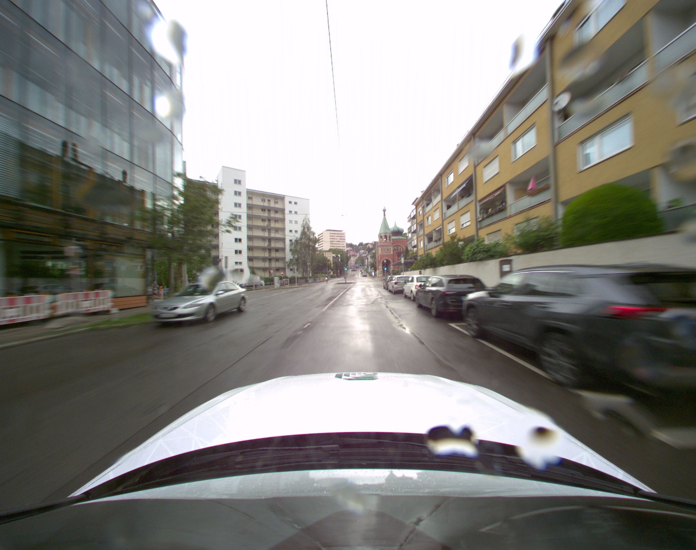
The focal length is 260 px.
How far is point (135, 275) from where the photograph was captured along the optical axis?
13.7 metres

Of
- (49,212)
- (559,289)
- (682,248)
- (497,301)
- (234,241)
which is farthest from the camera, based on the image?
(234,241)

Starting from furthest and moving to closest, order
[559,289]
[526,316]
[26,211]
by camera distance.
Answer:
[26,211] → [526,316] → [559,289]

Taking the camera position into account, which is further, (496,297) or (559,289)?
(496,297)

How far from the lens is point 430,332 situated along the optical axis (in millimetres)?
7354

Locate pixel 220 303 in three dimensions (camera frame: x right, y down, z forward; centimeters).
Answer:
(-508, 113, 997)

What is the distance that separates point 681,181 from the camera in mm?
9370

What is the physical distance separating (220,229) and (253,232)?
62.3 m

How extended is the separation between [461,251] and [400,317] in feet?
38.0

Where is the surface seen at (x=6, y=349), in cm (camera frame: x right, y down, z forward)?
(-902, 194, 678)

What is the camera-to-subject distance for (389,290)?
23.1 m

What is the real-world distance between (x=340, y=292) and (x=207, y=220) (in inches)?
585

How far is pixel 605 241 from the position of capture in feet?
27.9

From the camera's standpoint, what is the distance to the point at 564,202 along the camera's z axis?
45.4ft

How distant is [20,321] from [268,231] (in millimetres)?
67092

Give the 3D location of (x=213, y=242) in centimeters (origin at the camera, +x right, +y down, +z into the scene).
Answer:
(-597, -130, 1117)

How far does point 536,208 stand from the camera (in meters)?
15.6

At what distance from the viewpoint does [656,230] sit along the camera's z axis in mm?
8111

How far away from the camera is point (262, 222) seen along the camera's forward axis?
72.0 meters

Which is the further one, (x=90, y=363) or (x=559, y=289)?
(x=90, y=363)

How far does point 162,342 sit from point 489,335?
8.45m

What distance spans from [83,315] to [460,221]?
93.3ft

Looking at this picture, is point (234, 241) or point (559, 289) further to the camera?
point (234, 241)
